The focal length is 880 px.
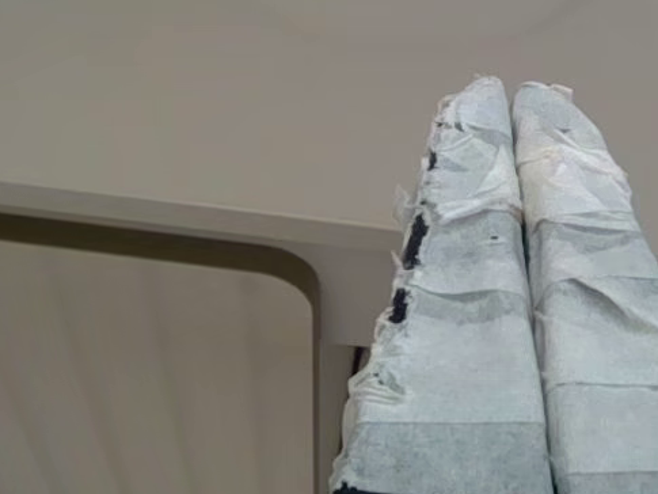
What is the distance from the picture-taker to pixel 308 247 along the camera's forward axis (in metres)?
0.384

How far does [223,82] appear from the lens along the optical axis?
40.5 centimetres

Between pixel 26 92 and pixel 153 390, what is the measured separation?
16.0cm

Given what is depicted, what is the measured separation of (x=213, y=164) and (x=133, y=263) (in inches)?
2.20

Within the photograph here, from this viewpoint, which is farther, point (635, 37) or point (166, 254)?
point (635, 37)

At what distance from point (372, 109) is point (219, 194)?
0.278ft

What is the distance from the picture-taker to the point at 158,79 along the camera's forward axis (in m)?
0.406

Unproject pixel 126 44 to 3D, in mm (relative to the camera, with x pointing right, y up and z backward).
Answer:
(-95, 97, -423)

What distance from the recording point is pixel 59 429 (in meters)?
0.508

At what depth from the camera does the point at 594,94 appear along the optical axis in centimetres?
40.7

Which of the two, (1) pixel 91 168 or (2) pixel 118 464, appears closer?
(1) pixel 91 168

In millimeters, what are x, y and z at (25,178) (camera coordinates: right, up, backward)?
(-119, 28, -363)

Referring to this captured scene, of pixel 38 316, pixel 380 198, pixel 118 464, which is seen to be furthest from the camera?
pixel 118 464

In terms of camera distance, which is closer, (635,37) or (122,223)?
(122,223)

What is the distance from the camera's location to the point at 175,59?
16.41 inches

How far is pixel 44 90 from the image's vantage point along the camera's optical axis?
0.399 metres

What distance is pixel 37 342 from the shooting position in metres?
0.445

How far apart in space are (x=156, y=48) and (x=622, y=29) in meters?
0.239

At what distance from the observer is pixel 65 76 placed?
405 mm

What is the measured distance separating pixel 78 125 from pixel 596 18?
267mm

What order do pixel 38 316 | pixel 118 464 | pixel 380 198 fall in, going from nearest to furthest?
pixel 380 198 < pixel 38 316 < pixel 118 464

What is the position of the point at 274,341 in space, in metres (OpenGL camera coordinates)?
(-0.023, -0.042, -0.413)

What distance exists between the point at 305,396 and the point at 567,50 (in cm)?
21.8
